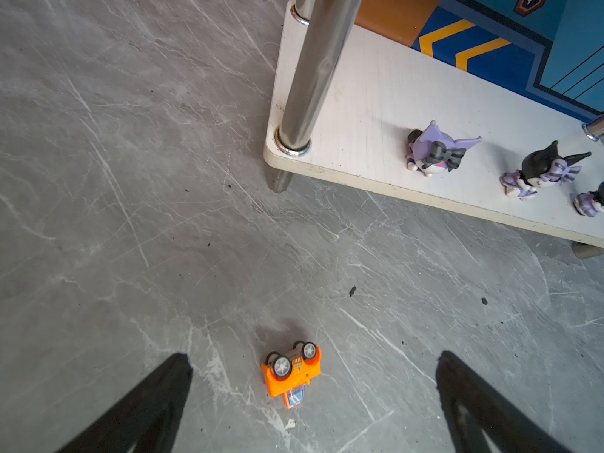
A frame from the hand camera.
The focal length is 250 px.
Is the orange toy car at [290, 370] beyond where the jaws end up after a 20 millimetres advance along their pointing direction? yes
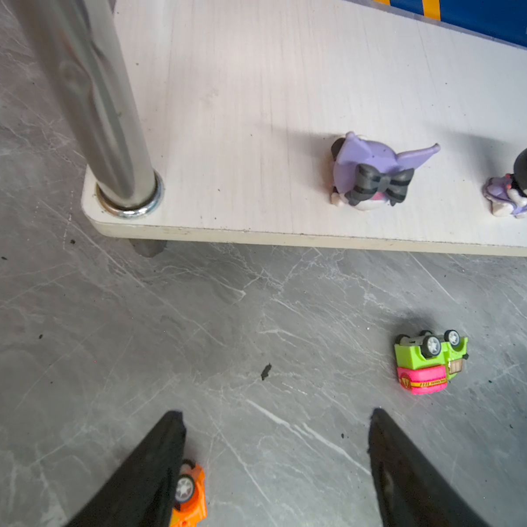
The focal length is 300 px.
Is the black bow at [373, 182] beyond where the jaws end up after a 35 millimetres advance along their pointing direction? yes
